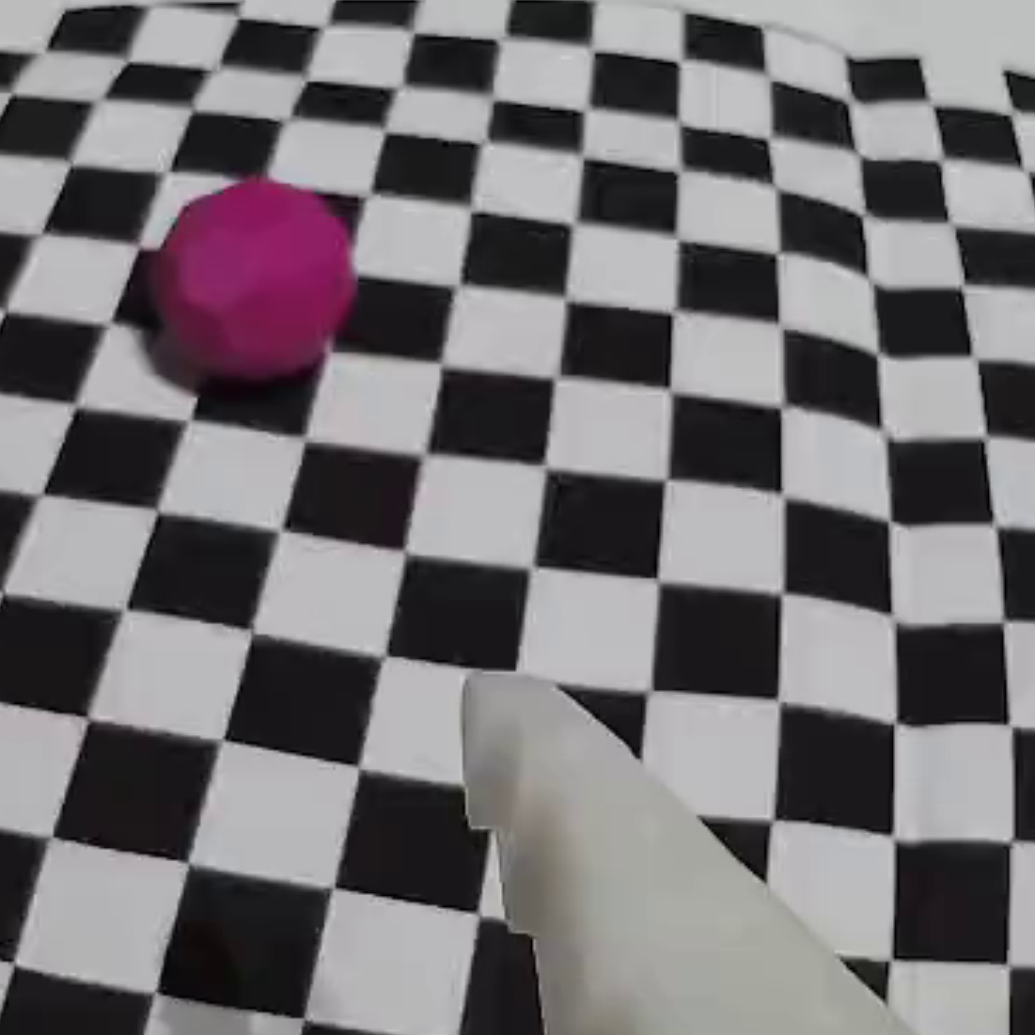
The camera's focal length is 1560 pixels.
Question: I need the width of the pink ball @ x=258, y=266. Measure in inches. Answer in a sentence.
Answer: The physical width of the pink ball @ x=258, y=266 comes out to 1.2 inches.

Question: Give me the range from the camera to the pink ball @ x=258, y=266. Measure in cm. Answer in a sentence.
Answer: The pink ball @ x=258, y=266 is at a depth of 24.5 centimeters.

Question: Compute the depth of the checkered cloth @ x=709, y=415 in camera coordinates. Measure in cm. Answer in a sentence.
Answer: Measured from the camera, the checkered cloth @ x=709, y=415 is 25.9 centimeters away.

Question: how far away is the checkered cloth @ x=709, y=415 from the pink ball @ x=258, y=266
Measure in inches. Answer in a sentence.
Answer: Measured point to point, the pink ball @ x=258, y=266 and the checkered cloth @ x=709, y=415 are 3.2 inches apart.

